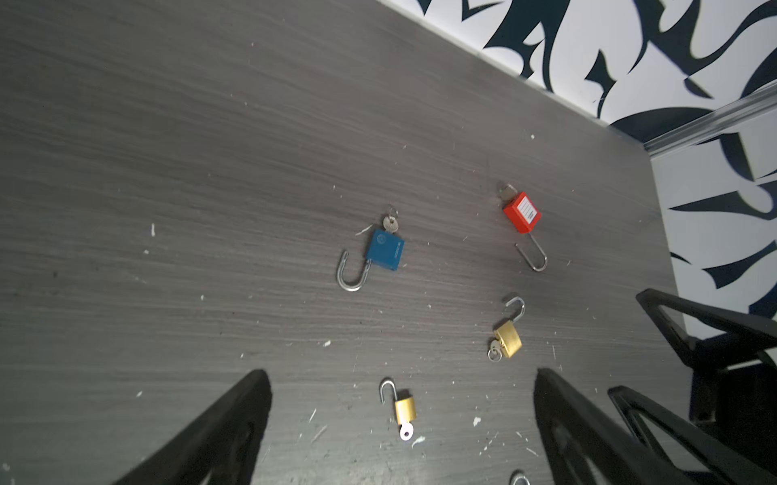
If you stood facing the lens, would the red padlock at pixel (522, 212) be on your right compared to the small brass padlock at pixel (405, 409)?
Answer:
no
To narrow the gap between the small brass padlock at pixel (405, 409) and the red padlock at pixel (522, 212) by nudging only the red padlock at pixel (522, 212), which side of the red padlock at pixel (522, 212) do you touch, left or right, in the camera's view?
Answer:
right
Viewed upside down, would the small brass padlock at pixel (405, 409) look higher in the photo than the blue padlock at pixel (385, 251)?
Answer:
yes
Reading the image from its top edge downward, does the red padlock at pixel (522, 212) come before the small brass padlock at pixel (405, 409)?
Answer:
yes
